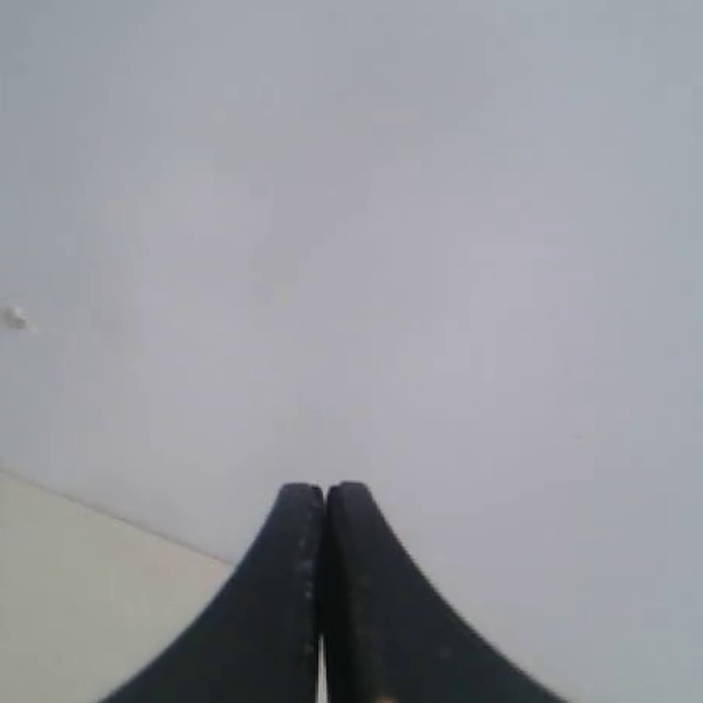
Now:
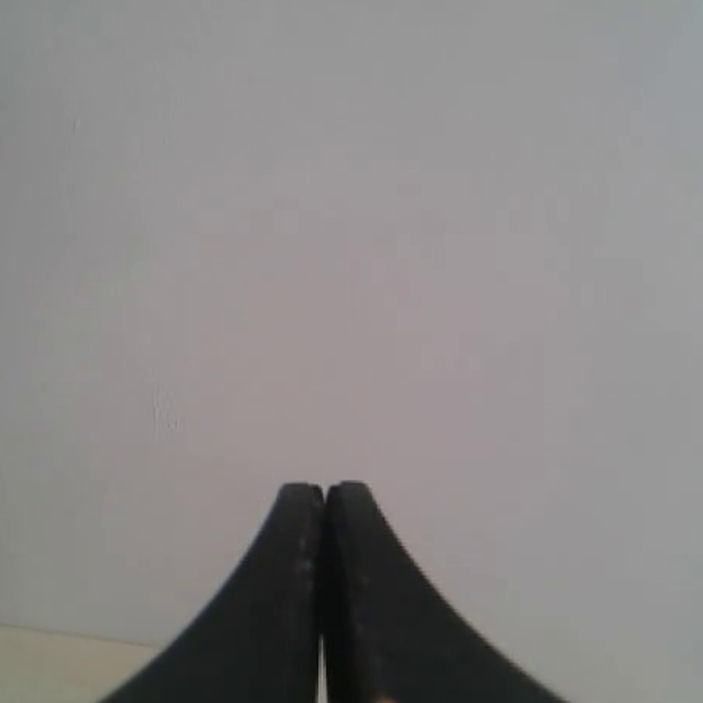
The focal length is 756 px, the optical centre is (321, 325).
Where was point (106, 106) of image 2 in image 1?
[571, 52]
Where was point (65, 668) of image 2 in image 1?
hidden
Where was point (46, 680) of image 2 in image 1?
hidden
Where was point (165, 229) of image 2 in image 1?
[617, 195]
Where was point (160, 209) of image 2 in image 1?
[615, 171]
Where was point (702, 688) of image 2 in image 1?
out of view
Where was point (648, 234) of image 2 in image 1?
out of view
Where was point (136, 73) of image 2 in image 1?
[612, 11]
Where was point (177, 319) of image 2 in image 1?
[615, 301]
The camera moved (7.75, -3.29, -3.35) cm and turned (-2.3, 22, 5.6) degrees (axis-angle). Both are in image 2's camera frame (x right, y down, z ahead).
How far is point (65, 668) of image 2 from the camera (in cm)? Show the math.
In image 1: hidden, so can't triangulate
Estimated depth: about 50.5 cm
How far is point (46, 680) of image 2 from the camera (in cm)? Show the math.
In image 1: hidden, so can't triangulate
Estimated depth: about 49.3 cm
